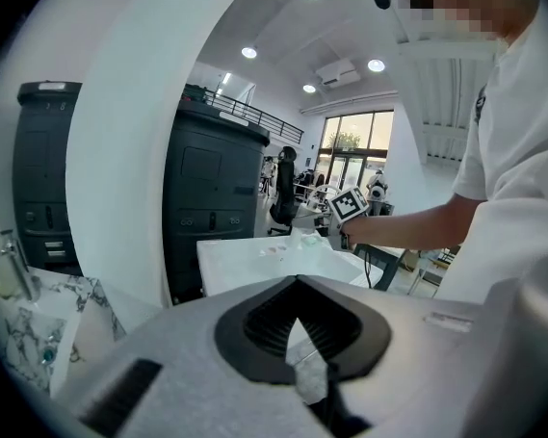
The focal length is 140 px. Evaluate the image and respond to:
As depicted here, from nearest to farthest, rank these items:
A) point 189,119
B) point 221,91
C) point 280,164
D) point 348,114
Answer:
1. point 189,119
2. point 280,164
3. point 221,91
4. point 348,114

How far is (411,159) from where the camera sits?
298.8 centimetres

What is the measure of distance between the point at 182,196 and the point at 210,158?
19.9cm

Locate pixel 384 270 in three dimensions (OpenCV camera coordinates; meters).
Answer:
(0.903, 0.445, 0.982)

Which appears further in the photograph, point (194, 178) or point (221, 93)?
point (221, 93)

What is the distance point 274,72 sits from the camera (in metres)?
4.223

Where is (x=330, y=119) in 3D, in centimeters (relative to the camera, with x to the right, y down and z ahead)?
(255.2, -458.2, 549.1)

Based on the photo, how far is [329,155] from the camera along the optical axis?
5.725 metres

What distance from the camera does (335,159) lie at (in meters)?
5.545

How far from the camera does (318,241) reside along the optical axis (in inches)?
33.17

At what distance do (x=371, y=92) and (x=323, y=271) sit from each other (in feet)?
19.639

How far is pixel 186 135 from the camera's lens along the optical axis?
481 millimetres

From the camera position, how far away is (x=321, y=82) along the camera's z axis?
4243 mm

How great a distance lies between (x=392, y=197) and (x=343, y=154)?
275.5cm

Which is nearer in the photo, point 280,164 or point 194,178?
point 194,178

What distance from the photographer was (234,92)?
425.9 centimetres

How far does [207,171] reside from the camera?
58.2 centimetres

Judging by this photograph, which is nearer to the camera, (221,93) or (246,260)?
(246,260)

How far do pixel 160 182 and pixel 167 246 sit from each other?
11.87 inches

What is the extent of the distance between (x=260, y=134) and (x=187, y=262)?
0.707 meters

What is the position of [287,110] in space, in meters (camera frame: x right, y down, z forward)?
(0.502, -4.784, 5.374)

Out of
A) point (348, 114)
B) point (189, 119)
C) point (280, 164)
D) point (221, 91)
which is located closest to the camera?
point (189, 119)

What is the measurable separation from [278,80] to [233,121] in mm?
6699
